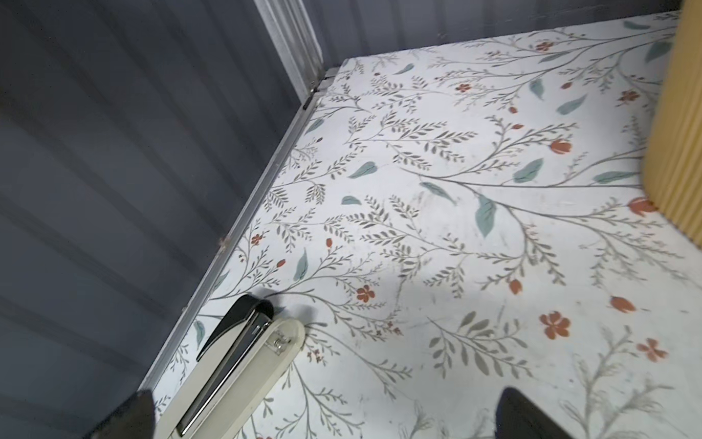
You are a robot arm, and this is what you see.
<question>Need the farther of the cream stapler at (235, 374) and the point at (92, 286) from the camera.</question>
<answer>The point at (92, 286) lies farther out.</answer>
<question>Which is farther away in this picture, the point at (578, 157) or the point at (259, 232)?</question>
<answer>The point at (259, 232) sits farther back.</answer>
<question>Guess how far the point at (357, 261) is from the lens. (Unit: meters)</question>
<answer>Maybe 0.302 m.</answer>
<question>Which object lies further away from the lens, the point at (619, 403) or the point at (124, 236)?</question>
<answer>The point at (124, 236) sits farther back.</answer>
<question>Estimate depth: the point at (20, 254). (Unit: meters)</question>
<answer>That's 0.250 m.</answer>
